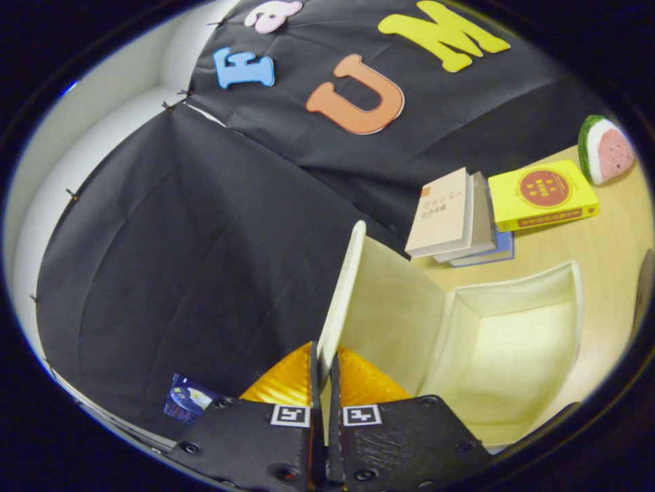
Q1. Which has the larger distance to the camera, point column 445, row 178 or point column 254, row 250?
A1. point column 254, row 250

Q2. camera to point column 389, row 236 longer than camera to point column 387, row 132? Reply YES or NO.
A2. YES

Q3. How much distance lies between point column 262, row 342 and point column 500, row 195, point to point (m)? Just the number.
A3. 0.980

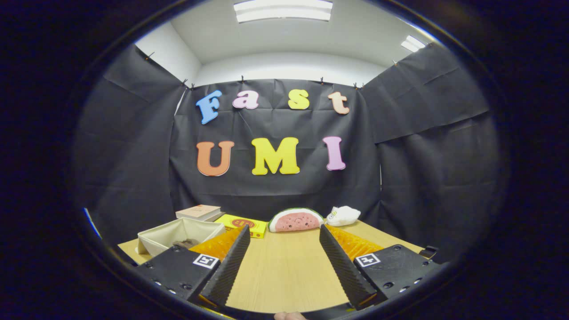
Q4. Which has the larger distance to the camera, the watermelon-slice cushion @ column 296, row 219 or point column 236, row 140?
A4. point column 236, row 140

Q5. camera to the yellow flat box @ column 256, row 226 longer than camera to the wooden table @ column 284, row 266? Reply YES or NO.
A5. YES

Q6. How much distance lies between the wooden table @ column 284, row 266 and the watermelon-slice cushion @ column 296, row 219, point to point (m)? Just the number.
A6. 0.354

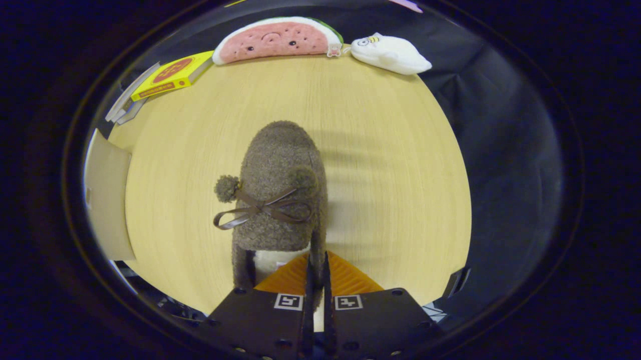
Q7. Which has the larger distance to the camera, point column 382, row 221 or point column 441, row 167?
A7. point column 441, row 167

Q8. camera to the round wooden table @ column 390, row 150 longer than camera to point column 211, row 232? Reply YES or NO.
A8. YES

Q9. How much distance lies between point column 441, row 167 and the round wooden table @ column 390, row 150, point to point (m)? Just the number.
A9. 0.124

